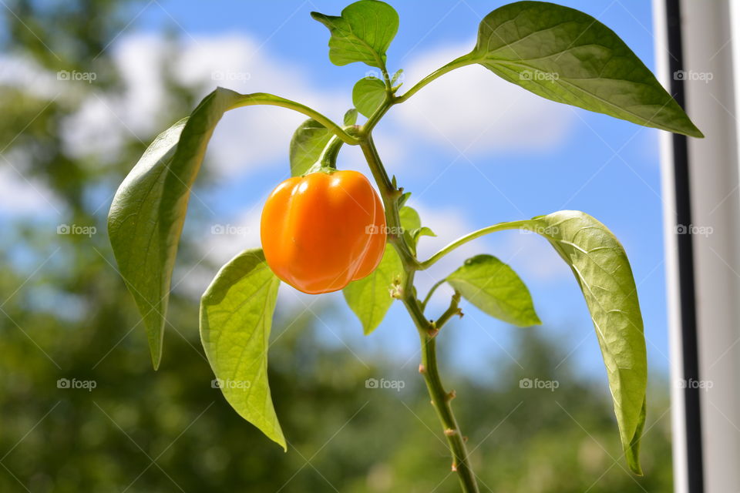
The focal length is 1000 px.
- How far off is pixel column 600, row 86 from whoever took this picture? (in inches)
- approximately 12.2 inches
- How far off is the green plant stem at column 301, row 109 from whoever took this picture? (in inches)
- approximately 12.7 inches
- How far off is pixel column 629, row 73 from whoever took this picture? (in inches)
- approximately 12.0 inches
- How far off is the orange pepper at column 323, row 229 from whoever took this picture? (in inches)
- approximately 12.7 inches
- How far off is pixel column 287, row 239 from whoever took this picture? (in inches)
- approximately 12.7 inches
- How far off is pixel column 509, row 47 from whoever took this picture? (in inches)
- approximately 12.6 inches
